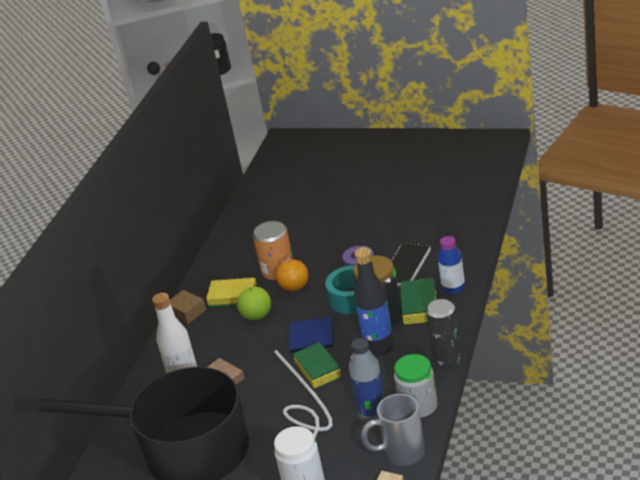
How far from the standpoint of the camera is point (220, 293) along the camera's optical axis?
2.659 metres

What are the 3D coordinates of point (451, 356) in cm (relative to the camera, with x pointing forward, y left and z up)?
(236.5, -24.9, -22.0)

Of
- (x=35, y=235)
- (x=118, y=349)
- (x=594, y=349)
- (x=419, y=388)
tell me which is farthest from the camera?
(x=35, y=235)

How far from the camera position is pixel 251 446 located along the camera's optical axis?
90.52 inches

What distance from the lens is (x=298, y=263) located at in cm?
264.4

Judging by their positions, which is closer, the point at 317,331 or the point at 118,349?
the point at 317,331

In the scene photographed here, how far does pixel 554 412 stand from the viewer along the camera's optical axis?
11.269ft

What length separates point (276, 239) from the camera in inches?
104.18

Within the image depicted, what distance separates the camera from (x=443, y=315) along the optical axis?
7.578 feet

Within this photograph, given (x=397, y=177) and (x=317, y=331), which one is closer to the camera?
(x=317, y=331)

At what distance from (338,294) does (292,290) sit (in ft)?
0.448

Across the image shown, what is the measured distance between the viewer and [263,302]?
2.571 meters

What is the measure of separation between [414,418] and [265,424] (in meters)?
0.329

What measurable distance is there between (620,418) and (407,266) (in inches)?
41.04

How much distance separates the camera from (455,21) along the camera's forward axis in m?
2.934

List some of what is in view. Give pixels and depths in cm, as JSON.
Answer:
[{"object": "phone", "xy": [409, 261], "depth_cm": 267.2}]

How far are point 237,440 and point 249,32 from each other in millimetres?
1228

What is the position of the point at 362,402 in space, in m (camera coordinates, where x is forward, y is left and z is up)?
(2.275, -0.077, -0.296)
